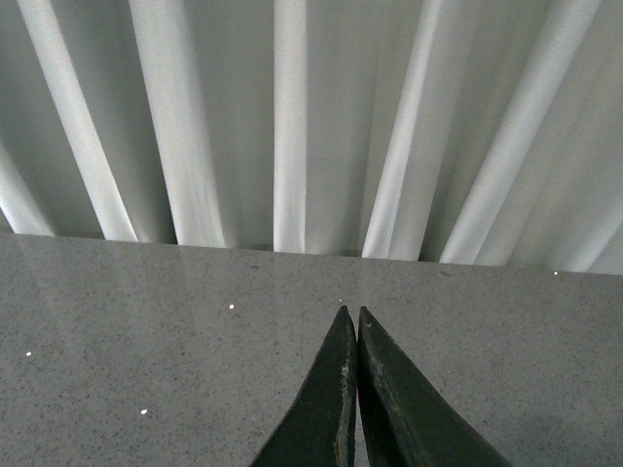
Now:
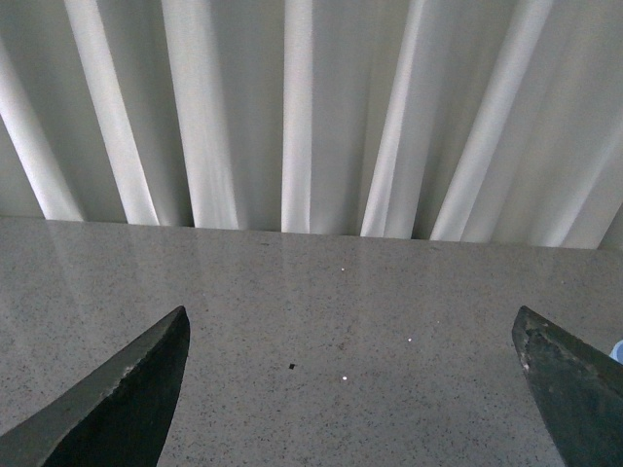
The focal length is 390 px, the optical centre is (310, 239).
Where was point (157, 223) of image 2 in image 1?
[135, 240]
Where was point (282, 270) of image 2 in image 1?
[272, 301]
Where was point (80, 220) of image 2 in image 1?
[51, 235]
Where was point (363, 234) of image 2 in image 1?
[365, 255]
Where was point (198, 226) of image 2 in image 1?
[181, 243]
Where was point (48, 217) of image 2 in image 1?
[15, 231]
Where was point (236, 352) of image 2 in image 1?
[212, 411]
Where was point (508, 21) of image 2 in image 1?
[544, 17]
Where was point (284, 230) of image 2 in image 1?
[277, 249]
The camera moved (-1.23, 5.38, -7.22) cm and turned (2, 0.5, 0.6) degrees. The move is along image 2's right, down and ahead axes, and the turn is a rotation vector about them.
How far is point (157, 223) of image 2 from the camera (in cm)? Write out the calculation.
In image 1: (135, 240)
Lens distortion: small
Corrected for the turn = (135, 240) rotated by (-2, -0.5, -0.6) degrees = (131, 256)
Shift in y = 256 - 223 = 33 px
Pixels from centre = 256 - 239 = 17 px
Depth = (focal length · move down - pixels from centre · move ahead) / shift = (390 · 5.38 - 17 · (-7.22)) / 33 = (2098.2 - (-122.74)) / 33 = 2220.94 / 33 = 67.3 cm
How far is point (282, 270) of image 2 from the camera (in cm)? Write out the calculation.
In image 1: (272, 301)
Lens distortion: small
Corrected for the turn = (272, 301) rotated by (-2, -0.5, -0.6) degrees = (269, 316)
Shift in y = 316 - 270 = 46 px
Pixels from centre = 316 - 239 = 77 px
Depth = (focal length · move down - pixels from centre · move ahead) / shift = (390 · 5.38 - 77 · (-7.22)) / 46 = (2098.2 - (-555.94)) / 46 = 2654.14 / 46 = 57.7 cm
